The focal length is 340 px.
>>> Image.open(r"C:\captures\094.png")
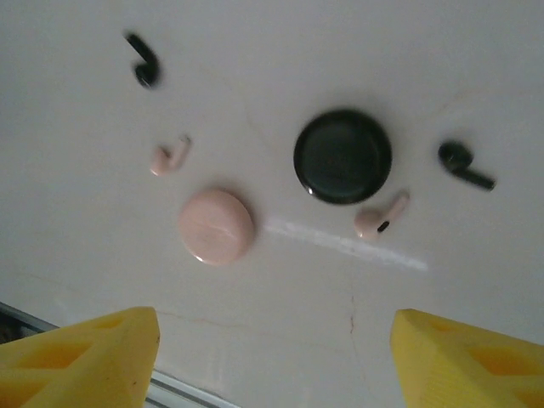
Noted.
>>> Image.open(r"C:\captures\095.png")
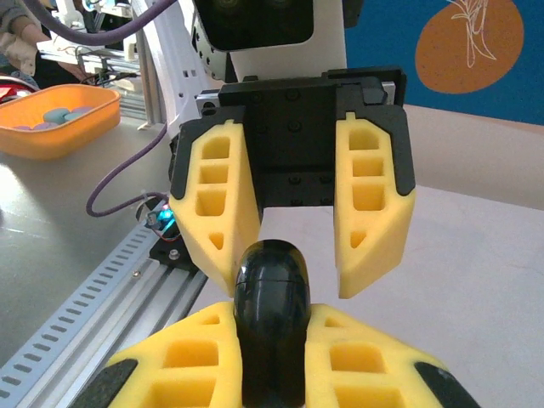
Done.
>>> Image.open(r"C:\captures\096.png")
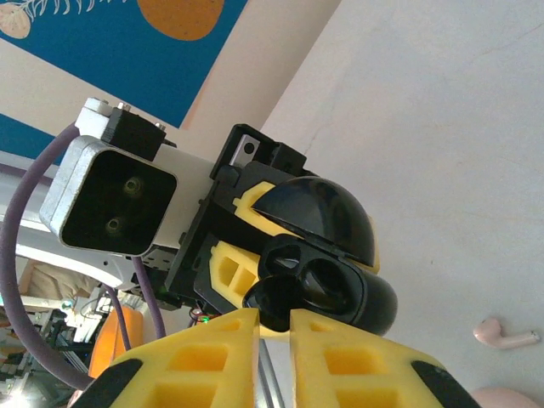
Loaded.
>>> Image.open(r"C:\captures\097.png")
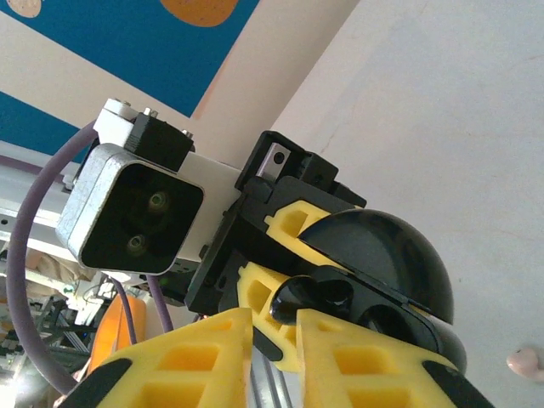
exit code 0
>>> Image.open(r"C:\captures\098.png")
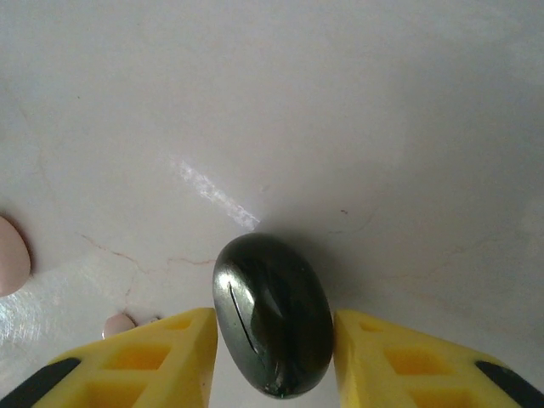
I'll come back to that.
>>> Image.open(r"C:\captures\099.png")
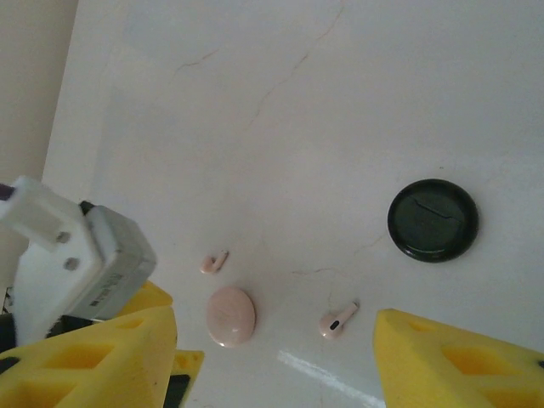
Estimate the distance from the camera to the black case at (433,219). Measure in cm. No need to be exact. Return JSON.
{"answer_cm": 19}
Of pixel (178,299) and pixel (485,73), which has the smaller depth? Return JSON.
{"answer": "pixel (485,73)"}
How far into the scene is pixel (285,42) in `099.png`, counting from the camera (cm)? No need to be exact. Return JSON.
{"answer_cm": 30}
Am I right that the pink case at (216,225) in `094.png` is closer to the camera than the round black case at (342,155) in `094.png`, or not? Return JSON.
{"answer": false}
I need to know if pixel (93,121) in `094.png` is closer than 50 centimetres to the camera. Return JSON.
{"answer": true}
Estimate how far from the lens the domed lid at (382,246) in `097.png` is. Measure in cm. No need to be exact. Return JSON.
{"answer_cm": 8}
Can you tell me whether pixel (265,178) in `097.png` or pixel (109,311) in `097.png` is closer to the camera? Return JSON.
{"answer": "pixel (265,178) in `097.png`"}
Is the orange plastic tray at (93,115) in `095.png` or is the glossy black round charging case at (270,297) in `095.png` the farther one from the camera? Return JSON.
{"answer": "orange plastic tray"}
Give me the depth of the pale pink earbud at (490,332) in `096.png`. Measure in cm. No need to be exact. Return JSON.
{"answer_cm": 20}
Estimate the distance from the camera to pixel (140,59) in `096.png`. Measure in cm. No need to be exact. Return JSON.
{"answer_cm": 60}
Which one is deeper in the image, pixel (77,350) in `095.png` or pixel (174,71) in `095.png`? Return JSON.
{"answer": "pixel (174,71) in `095.png`"}
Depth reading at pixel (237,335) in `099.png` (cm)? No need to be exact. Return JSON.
{"answer_cm": 27}
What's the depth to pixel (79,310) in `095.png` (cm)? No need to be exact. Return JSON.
{"answer_cm": 36}
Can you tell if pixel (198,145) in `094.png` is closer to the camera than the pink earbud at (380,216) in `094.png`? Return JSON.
{"answer": false}
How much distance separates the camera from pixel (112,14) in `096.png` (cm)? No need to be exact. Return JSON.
{"answer_cm": 56}
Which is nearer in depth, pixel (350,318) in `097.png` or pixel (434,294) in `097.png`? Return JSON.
{"answer": "pixel (434,294) in `097.png`"}
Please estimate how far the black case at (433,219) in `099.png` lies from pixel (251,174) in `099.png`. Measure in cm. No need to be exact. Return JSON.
{"answer_cm": 17}
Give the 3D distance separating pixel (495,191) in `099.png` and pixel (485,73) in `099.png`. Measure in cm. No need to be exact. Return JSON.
{"answer_cm": 7}
